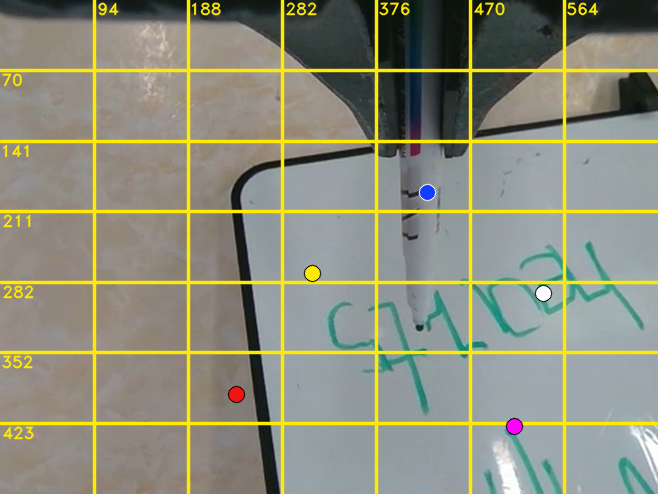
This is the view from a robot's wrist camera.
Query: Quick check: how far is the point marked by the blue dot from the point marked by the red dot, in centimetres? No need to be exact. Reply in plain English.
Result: Straight-line distance, the point marked by the blue dot to the point marked by the red dot: 31 cm.
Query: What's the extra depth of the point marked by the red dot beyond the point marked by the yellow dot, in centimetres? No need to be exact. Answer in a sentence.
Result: The front-to-back separation from the point marked by the yellow dot back to the point marked by the red dot is 10 cm.
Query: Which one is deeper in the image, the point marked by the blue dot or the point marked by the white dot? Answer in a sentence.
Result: When the point marked by the white dot and the point marked by the blue dot are compared by camera distance, the farther is the point marked by the white dot.
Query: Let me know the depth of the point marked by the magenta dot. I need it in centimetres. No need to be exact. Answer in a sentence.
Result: Relative to the camera, the point marked by the magenta dot sits at a depth of 26 cm.
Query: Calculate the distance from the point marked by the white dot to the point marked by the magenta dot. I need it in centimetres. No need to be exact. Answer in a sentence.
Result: The segment joining the point marked by the white dot and the point marked by the magenta dot has a length of 8 cm.
